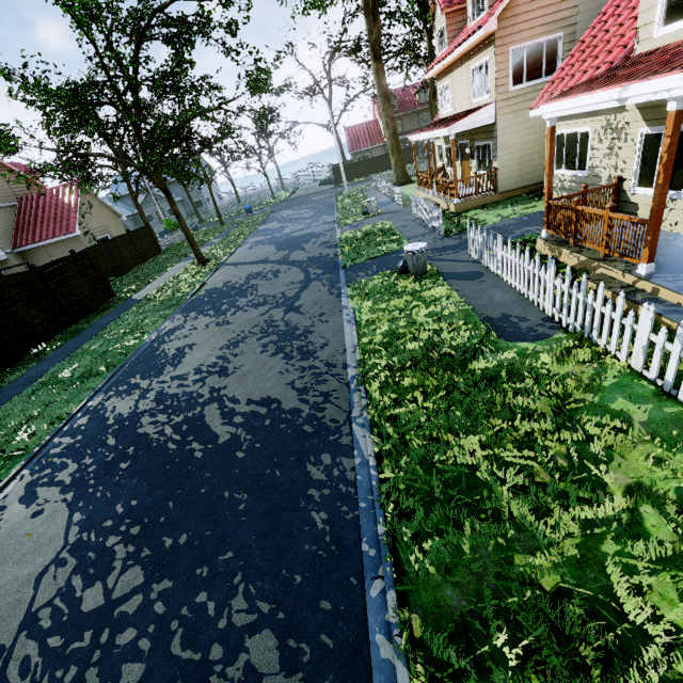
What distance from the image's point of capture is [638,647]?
2717 mm

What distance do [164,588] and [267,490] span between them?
1550mm

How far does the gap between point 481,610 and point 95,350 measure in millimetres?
13118

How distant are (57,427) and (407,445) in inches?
320

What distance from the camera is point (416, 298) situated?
891cm

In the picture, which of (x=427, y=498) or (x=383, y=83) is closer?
(x=427, y=498)

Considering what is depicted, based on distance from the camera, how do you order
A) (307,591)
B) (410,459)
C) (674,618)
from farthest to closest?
(410,459) > (307,591) > (674,618)

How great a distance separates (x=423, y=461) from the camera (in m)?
4.74

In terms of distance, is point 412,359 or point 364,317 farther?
point 364,317

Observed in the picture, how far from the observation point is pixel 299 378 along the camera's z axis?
286 inches

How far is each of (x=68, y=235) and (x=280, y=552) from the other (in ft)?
99.3

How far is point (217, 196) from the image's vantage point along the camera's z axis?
209ft

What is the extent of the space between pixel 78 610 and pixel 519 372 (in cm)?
685

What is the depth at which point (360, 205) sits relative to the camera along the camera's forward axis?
2570 cm

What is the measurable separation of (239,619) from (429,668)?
1.93 metres

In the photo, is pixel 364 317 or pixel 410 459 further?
pixel 364 317

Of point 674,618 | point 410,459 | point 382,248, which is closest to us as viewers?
point 674,618

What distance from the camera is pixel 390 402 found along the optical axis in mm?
5629

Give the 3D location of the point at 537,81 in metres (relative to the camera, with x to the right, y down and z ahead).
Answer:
(7.74, -10.27, 13.50)

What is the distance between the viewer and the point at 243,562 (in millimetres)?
4059

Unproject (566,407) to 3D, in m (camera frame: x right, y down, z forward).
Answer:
(3.14, 0.92, 4.78)

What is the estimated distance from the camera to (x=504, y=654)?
288cm

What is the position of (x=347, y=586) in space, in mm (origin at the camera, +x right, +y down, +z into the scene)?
(62, 2573, 3588)
